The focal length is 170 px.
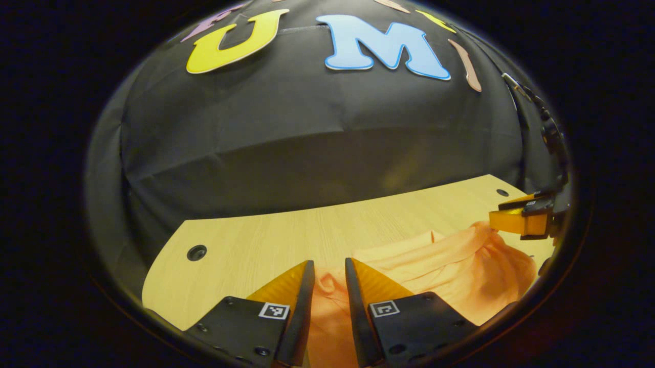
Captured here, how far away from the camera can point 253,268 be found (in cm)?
23.6

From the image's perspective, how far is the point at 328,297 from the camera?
17.2 cm

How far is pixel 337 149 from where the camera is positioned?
0.36m

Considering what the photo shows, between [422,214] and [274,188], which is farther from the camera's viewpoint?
[274,188]

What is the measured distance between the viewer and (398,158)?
0.39m

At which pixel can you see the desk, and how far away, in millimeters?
[266,240], 307 millimeters

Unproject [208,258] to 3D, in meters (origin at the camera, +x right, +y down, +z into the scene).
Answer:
(-0.253, 0.172, 0.247)

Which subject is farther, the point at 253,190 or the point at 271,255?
the point at 253,190

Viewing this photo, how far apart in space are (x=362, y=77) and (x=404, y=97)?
11.7cm

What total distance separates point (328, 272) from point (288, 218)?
0.636ft

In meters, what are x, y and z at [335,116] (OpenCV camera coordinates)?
(0.018, -0.180, 0.330)

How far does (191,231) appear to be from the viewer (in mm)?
334

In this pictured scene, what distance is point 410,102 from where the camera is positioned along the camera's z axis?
1.050 ft

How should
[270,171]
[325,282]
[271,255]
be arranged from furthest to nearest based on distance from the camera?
[270,171], [271,255], [325,282]

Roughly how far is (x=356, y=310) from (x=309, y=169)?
1.127 feet

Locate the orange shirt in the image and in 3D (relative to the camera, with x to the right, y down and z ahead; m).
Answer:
[450, 266], at (0.189, 0.136, 0.169)

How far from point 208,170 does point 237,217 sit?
0.17 m

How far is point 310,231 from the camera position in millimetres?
330

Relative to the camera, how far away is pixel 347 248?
273 millimetres
